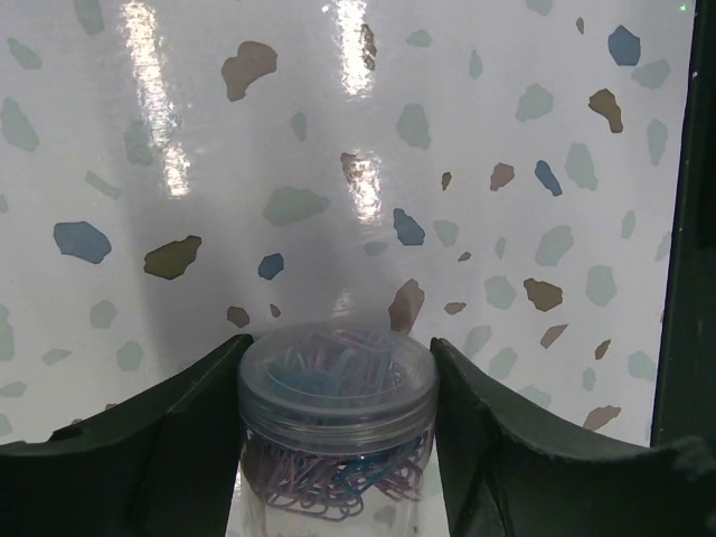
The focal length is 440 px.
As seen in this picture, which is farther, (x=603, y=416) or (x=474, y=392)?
(x=603, y=416)

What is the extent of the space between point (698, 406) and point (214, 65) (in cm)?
25.9

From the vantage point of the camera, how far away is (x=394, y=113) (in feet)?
0.473

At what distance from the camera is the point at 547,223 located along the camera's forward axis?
169mm

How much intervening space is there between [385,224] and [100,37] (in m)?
0.100

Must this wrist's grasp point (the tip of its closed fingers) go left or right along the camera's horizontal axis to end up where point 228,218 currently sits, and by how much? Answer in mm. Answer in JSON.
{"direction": "left", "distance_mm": 36}

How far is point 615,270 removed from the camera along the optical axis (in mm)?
183

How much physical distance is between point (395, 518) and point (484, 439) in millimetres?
68

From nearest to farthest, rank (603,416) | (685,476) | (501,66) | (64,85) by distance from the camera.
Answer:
1. (685,476)
2. (64,85)
3. (501,66)
4. (603,416)

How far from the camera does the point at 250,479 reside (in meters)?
0.121

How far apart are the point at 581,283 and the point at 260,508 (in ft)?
0.480

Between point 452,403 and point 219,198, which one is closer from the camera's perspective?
point 452,403

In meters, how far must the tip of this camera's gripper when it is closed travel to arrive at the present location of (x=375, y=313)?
0.020

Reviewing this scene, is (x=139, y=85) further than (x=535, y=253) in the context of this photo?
No

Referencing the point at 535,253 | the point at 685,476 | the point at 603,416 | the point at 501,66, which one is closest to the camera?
the point at 685,476

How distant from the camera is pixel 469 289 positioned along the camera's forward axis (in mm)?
168

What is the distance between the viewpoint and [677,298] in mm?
194

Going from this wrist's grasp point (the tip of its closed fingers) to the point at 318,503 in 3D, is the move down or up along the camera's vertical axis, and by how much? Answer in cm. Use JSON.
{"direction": "down", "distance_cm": 3.7}

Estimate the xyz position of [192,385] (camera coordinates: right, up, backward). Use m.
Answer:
(-0.038, -0.025, -0.097)

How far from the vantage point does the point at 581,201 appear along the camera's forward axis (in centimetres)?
17.0

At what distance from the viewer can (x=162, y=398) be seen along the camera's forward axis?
89 millimetres

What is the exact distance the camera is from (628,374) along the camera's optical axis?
0.654 ft

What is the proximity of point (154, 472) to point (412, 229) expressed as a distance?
0.111 metres

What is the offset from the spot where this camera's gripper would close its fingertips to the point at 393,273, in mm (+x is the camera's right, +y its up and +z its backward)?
(18, 24, -10)

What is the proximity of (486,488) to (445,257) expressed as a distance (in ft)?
0.322

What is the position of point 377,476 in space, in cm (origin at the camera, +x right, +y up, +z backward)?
(0.3, -5.5, -11.7)

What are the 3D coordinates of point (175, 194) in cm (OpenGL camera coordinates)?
(-5.9, 2.4, -13.4)
